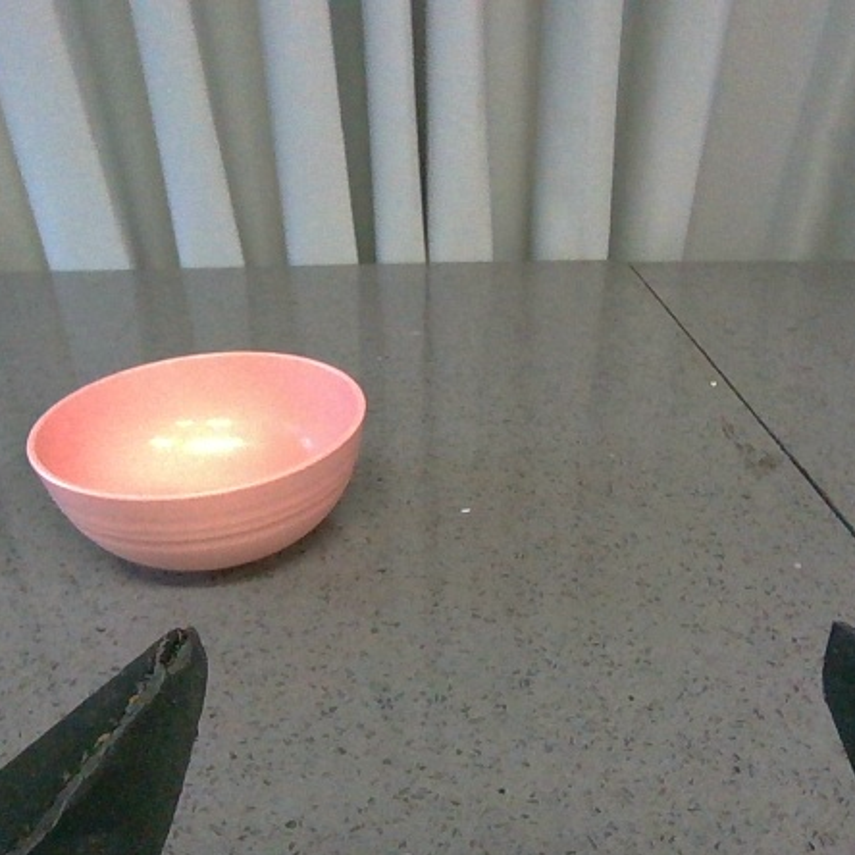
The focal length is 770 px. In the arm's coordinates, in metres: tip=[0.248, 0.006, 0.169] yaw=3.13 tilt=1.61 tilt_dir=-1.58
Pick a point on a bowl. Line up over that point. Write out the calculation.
Bowl: pixel (199, 457)
Going straight down, the gripper lands: below the picture
Gap right in the picture ≈ -0.126 m
Gap up in the picture ≈ 0.260 m
Picture right, in the arm's axes = (cos(yaw), sin(yaw)) = (cos(3.13), sin(3.13)) = (-1.000, 0.012)
Picture up, in the arm's axes = (-sin(yaw), cos(yaw)) = (-0.012, -1.000)
Move = gap right × picture right + gap up × picture up = -0.126 × (-1.000, 0.012) + 0.260 × (-0.012, -1.000) = (0.123, -0.262) m
Target = tip + move = (0.248, 0.006) + (0.123, -0.262) = (0.371, -0.256) m
Length of the move = √(0.123² + (-0.262)²) = 0.289 m
Lined up before moving (within 0.02 m)? 0.289 ≥ 0.02, so no
